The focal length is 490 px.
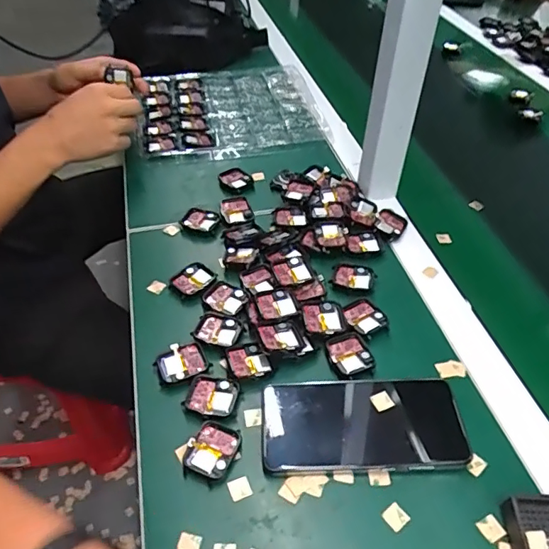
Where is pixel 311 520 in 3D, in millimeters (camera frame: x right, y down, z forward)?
(27, 182, 364)

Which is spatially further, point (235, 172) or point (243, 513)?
point (235, 172)

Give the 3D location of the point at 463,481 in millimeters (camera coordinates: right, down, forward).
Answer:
(148, 163, 387)

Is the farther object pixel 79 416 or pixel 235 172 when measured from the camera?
pixel 79 416

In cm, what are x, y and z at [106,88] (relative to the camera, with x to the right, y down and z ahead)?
(-20.9, -23.1, 61.2)

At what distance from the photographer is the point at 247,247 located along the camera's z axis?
22.02 inches

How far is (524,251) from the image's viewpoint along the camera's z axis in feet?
3.01

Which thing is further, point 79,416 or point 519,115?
point 79,416

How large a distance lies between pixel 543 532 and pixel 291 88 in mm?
737

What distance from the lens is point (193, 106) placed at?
80.1 cm

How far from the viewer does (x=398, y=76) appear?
20.62 inches

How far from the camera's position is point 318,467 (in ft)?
1.26

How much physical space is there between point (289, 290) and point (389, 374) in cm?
13.0

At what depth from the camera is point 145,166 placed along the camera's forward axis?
2.230 feet

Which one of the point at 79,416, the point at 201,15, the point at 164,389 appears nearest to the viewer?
the point at 164,389

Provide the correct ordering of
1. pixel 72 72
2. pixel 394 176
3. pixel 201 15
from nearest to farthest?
pixel 394 176 → pixel 72 72 → pixel 201 15

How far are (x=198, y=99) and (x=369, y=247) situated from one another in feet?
1.41

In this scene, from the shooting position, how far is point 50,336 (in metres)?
0.73

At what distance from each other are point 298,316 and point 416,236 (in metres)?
0.19

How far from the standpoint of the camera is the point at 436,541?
0.35 m

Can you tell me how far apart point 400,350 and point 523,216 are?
578mm

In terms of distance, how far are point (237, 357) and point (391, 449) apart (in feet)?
0.51

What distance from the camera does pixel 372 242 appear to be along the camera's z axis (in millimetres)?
572
